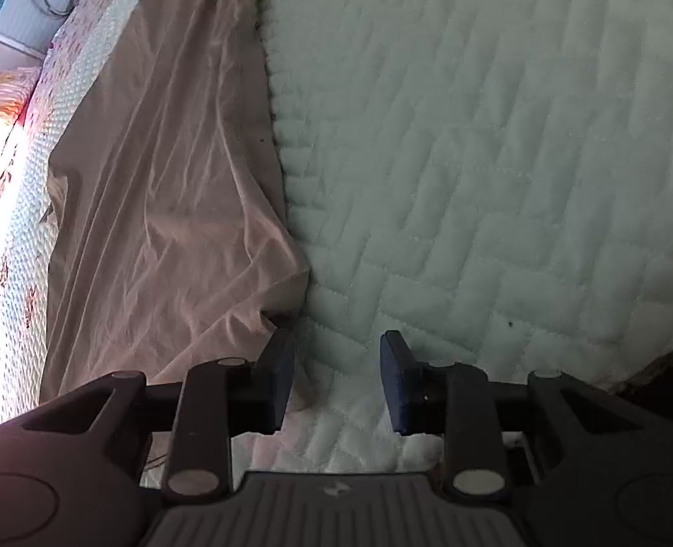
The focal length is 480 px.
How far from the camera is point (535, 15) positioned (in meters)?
0.161

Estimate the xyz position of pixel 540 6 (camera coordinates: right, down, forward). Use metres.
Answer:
(0.082, -0.105, 0.160)

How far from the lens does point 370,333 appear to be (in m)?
0.190

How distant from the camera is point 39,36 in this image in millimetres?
2216

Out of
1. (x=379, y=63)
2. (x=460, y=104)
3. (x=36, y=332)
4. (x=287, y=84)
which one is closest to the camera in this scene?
(x=460, y=104)

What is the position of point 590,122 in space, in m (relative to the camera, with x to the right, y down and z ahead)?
(0.085, -0.049, 0.140)

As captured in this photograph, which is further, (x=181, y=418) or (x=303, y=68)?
(x=303, y=68)

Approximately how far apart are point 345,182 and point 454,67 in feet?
0.235

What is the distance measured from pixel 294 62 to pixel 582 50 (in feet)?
0.585

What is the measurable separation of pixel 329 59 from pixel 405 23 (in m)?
0.052

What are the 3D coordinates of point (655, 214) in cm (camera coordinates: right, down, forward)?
(9.4, -1.5, 11.9)

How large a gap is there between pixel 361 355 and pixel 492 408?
11.4cm

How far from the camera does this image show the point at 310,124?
0.810ft

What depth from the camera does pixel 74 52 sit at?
1036mm

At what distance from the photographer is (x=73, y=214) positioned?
0.518 meters

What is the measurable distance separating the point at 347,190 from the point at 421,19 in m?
0.091

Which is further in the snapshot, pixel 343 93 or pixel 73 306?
pixel 73 306

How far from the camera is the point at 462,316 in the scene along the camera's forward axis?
0.163 metres

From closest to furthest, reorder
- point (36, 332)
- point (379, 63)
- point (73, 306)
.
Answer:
1. point (379, 63)
2. point (73, 306)
3. point (36, 332)

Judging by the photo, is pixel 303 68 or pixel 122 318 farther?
pixel 122 318

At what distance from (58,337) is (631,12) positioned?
1.778 feet

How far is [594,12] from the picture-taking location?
14.2 cm

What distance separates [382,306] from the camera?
18.9cm
